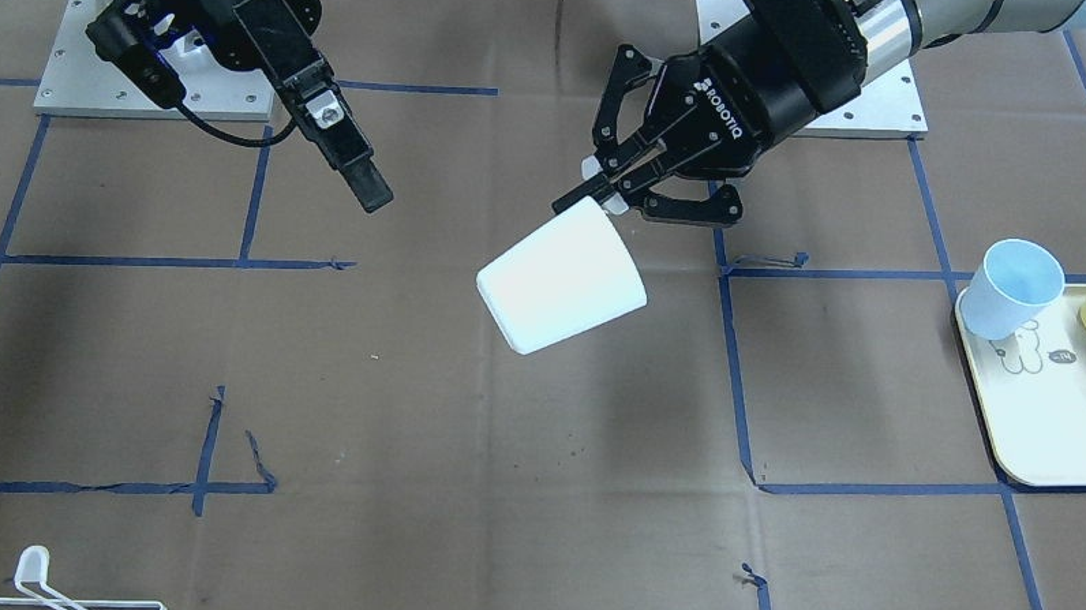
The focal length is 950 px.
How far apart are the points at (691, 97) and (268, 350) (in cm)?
52.2
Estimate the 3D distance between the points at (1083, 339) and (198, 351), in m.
0.872
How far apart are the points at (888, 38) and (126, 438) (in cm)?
71.2
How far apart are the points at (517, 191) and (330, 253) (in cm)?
20.8
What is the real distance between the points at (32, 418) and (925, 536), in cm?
81.6
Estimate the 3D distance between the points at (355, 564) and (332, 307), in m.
0.263
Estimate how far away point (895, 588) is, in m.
0.827
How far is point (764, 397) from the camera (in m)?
0.912
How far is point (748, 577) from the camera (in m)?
0.824
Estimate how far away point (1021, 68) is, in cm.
115.5
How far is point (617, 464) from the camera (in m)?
0.870
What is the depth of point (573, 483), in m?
0.859
